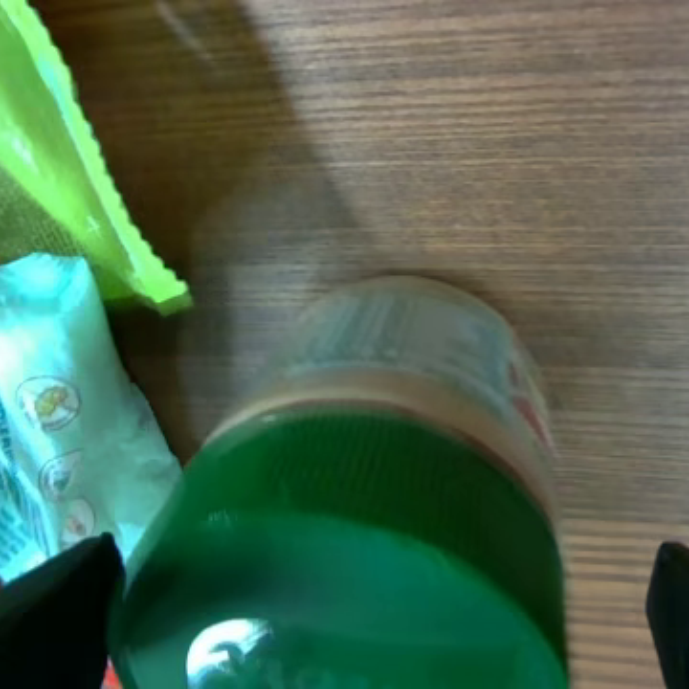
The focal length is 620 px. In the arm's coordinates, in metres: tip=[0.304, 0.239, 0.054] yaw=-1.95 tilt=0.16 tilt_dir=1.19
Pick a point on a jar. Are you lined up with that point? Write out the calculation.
Jar: pixel (345, 565)
Where the gripper would land: (383, 570)
Error right in the picture ≈ -0.001 m
Error up in the picture ≈ 0.017 m
Picture right, in the arm's axes = (cos(yaw), sin(yaw)) = (cos(-1.95), sin(-1.95)) = (-0.370, -0.929)
Picture up, in the arm's axes = (-sin(yaw), cos(yaw)) = (0.929, -0.370)
Move = error right * picture right + error up * picture up = -0.001 * (-0.370, -0.929) + 0.017 * (0.929, -0.370) = (0.016, -0.005) m
Target = tip + move = (0.304, 0.239) + (0.016, -0.005) = (0.320, 0.234) m
Distance to move = sqrt(0.016^2 + (-0.005)^2) = 0.017 m
Lined up (within 0.02 m)? 0.017 < 0.02, so yes
